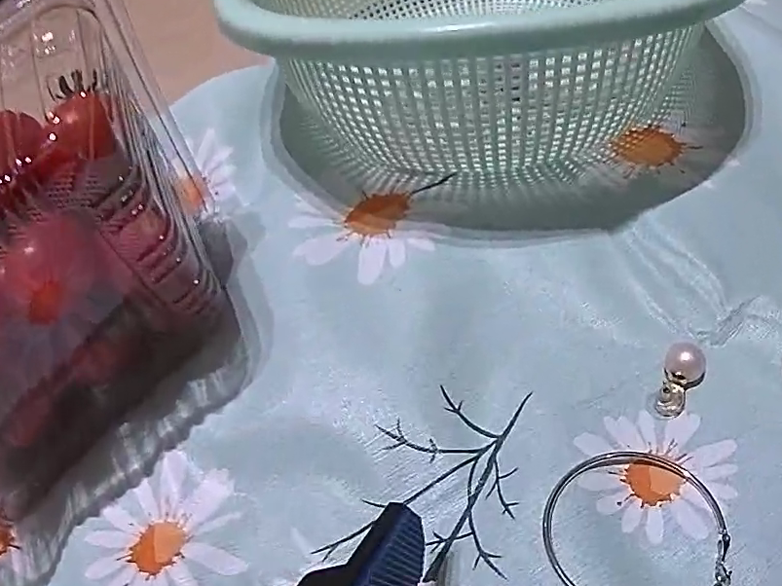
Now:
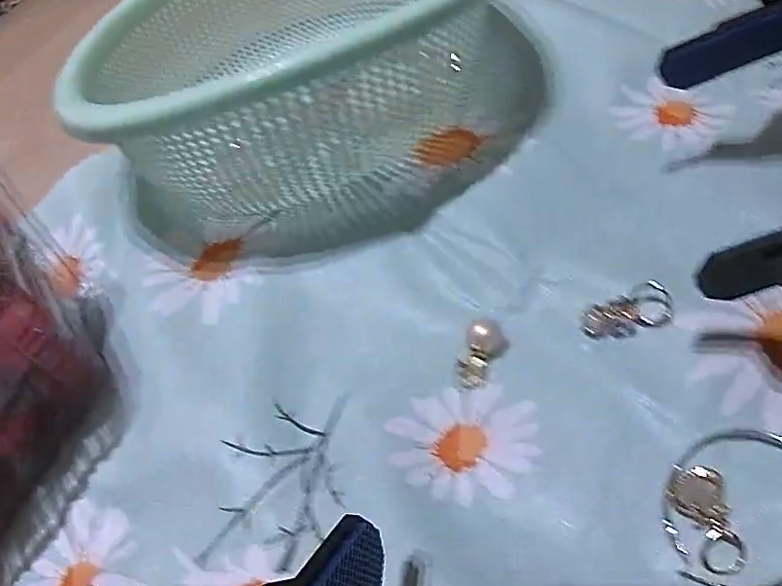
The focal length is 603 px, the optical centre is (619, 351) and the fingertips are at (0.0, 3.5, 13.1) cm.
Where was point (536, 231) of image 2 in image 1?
[741, 258]
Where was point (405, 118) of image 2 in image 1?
[603, 106]
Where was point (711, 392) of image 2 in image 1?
out of view
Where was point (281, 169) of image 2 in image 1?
[460, 132]
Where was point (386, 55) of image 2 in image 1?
[603, 41]
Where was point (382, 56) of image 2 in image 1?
[599, 41]
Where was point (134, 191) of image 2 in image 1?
[280, 118]
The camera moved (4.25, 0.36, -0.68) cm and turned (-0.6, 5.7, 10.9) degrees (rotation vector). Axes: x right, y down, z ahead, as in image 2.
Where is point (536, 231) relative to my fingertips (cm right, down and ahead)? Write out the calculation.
Same point in image 1: (741, 258)
Lens distortion: small
With the camera's turn undone = (741, 258) rotated by (0.6, -5.7, -10.9) degrees = (660, 237)
Disparity in x = 660 - 536 = 124 px
Pixels from centre = 660 - 619 = 41 px
Depth = (focal length * move right - pixels from centre * move ahead) / disparity = (603 * 4.25 - 41 * (-0.68)) / 124 = (2562.75 - (-27.88)) / 124 = 2590.63 / 124 = 20.9 cm
Right of the camera ≈ -3.0 cm
Down from the camera ≈ -4.3 cm
From the fingertips = (right, down, depth) - fingertips = (-3.0, -4.3, 20.9) - (0.0, 3.5, 13.1) = (-3.0, -7.8, 7.8) cm
Between the fingers? no
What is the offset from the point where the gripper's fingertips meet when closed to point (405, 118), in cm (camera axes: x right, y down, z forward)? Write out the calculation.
Same point in image 1: (603, 106)
Lens distortion: too large to triangulate
Depth ≈ 19.6 cm
Right of the camera ≈ -7.7 cm
Down from the camera ≈ -8.4 cm
From the fingertips = (right, down, depth) - fingertips = (-7.7, -8.4, 19.6) - (0.0, 3.5, 13.1) = (-7.7, -11.9, 6.5) cm
Between the fingers? no
